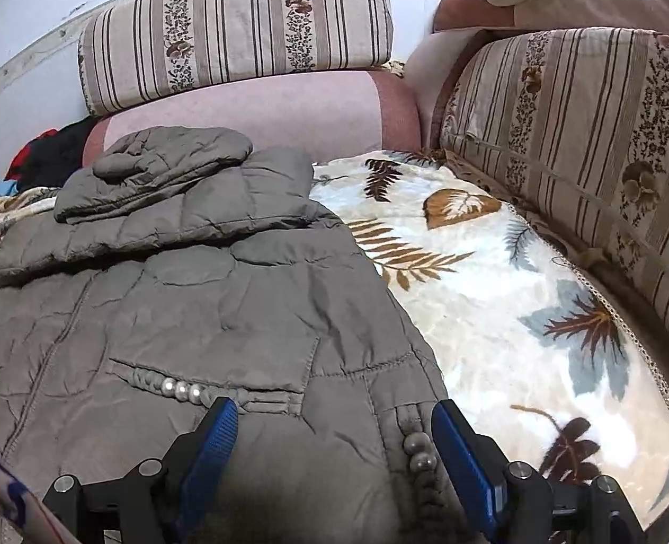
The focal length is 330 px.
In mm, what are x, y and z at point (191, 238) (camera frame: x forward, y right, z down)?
(295, -138, -35)

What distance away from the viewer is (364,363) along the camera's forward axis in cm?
16.1

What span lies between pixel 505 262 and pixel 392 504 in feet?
0.93

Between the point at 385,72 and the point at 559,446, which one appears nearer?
the point at 559,446

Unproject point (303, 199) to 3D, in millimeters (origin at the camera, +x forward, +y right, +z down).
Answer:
(329, -32, -75)

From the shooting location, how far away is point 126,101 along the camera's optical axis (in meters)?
0.58

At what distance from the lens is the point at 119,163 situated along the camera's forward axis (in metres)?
0.35

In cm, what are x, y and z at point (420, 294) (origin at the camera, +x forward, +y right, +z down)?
(26.8, 7.3, 1.8)

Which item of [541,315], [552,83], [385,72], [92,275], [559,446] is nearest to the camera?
[559,446]

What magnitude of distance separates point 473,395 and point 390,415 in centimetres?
7.4

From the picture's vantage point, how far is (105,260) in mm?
284

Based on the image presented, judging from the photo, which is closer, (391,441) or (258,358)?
(391,441)

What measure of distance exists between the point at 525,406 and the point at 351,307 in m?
0.13

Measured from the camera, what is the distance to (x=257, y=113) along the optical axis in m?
0.61

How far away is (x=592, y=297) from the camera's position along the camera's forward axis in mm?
258

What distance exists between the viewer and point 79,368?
0.549 ft

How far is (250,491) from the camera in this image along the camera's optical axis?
0.359 ft

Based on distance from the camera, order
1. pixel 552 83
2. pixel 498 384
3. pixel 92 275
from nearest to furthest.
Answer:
pixel 498 384 < pixel 92 275 < pixel 552 83

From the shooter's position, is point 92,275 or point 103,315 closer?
point 103,315

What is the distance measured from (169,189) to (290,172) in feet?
0.47

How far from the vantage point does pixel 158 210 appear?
1.000 ft

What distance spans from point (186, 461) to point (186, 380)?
0.10m

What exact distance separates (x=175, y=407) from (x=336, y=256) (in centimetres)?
14.9
